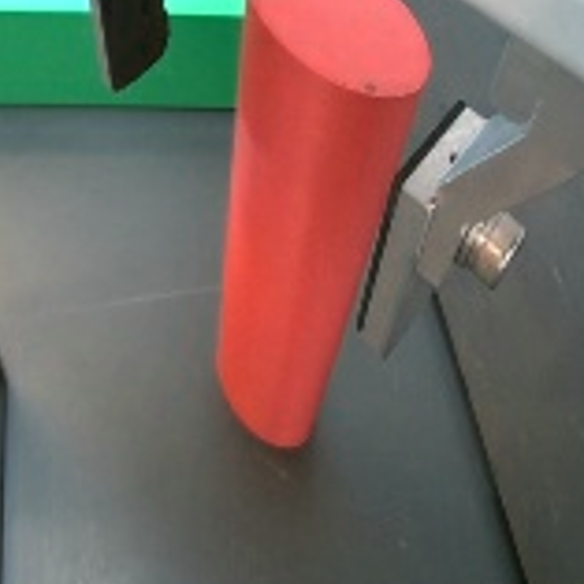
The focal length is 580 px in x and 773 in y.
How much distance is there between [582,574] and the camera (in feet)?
0.760

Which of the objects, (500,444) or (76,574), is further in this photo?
(500,444)

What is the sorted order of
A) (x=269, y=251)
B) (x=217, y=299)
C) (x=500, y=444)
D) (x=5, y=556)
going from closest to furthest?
1. (x=269, y=251)
2. (x=5, y=556)
3. (x=500, y=444)
4. (x=217, y=299)

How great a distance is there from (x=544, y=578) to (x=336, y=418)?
0.093m

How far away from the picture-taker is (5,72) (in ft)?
1.002

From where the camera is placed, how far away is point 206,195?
313 millimetres

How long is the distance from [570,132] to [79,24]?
26.7cm

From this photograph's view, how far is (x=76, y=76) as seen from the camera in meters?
0.314

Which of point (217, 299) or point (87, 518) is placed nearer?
point (87, 518)

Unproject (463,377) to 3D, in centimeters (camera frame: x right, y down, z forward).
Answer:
(7.8, 3.0, 28.0)

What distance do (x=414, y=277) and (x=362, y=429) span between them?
14.7cm

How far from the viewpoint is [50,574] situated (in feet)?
0.715

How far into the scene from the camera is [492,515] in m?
0.261

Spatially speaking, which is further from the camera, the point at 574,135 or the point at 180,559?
the point at 180,559

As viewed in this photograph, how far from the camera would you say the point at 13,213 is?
0.945ft

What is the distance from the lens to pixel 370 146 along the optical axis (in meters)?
0.146

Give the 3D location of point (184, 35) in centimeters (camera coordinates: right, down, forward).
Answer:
(-5.8, -10.4, 30.7)

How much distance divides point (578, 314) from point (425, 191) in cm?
16.5

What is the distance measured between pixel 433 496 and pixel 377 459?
2.6cm

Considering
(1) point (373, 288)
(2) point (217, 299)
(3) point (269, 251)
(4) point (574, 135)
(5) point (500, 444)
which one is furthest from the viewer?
(2) point (217, 299)

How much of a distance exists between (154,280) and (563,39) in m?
0.236

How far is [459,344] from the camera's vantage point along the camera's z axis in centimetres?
28.4

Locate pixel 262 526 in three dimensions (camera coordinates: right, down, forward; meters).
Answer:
(-0.013, 0.073, 0.241)
